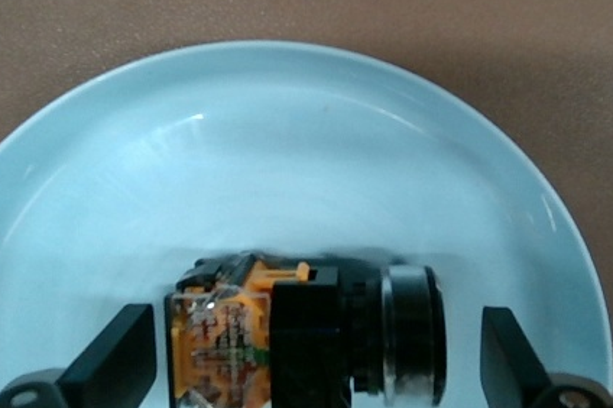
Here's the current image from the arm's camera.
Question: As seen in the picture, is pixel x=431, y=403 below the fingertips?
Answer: Yes

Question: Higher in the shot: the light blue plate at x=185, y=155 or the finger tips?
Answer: The light blue plate at x=185, y=155

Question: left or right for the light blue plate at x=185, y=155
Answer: Left

